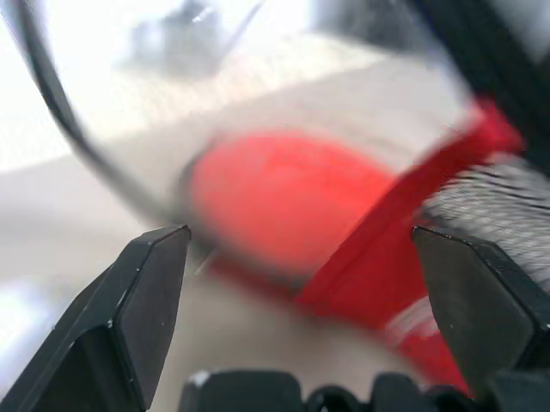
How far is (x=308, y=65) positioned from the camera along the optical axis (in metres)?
0.538

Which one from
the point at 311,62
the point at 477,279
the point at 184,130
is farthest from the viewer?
the point at 311,62

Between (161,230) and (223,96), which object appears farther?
(223,96)

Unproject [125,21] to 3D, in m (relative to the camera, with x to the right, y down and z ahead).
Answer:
(-0.205, -0.255, 0.459)

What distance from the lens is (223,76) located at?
46.4 centimetres

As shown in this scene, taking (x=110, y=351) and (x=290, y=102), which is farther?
(x=290, y=102)

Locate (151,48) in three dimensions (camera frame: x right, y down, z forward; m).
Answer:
(-0.178, -0.230, 0.486)

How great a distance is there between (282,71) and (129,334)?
499mm

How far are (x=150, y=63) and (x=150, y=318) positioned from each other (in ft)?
1.607

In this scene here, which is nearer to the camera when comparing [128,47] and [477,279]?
[477,279]

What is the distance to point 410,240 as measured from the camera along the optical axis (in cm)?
10.9

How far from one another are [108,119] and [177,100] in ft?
0.272

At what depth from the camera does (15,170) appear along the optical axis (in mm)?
263

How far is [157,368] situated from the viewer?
0.074 metres

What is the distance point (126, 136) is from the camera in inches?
12.61

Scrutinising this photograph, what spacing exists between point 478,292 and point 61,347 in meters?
0.082

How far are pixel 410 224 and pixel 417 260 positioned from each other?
0.013 meters

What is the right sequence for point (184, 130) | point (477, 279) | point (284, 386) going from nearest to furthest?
point (284, 386)
point (477, 279)
point (184, 130)

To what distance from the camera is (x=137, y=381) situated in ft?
0.213

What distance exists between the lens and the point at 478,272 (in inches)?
2.92

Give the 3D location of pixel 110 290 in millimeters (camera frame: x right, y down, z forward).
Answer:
(-31, 16, 64)

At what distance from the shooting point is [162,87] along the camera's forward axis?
41.8 cm

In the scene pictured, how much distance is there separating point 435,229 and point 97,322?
8.4cm
